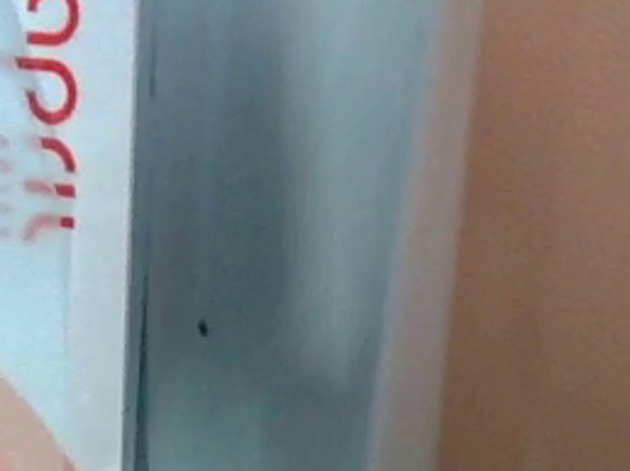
Operator: In the actual world, the spot at [145, 54] is how far from the spot at [306, 320]?
Robot: 26 mm
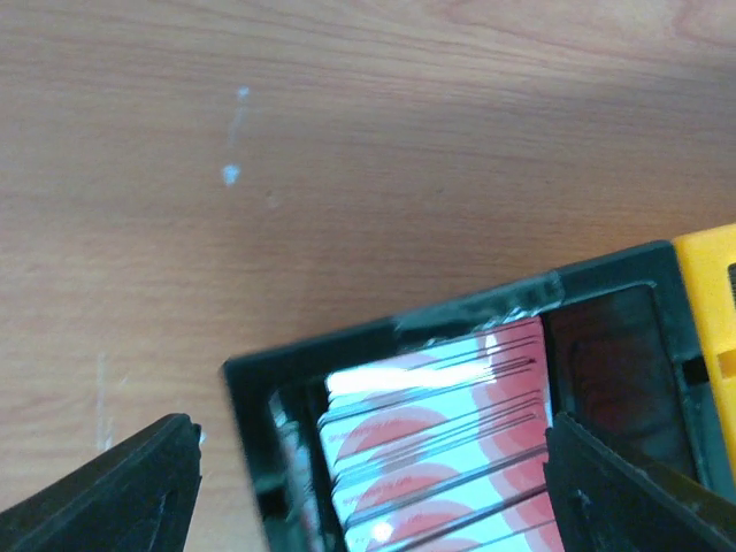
Operator: In the actual world, the spot at [178, 527] is how far from the spot at [64, 59]?
Robot: 184 mm
